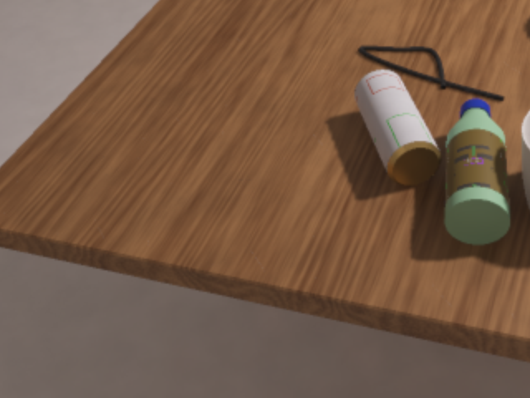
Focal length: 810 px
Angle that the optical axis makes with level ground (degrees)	42 degrees
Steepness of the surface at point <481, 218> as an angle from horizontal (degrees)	90 degrees
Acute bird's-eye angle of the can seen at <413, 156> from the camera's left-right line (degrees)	81 degrees
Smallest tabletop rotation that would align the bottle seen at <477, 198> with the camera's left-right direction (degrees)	79 degrees
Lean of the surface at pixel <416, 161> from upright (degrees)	0 degrees
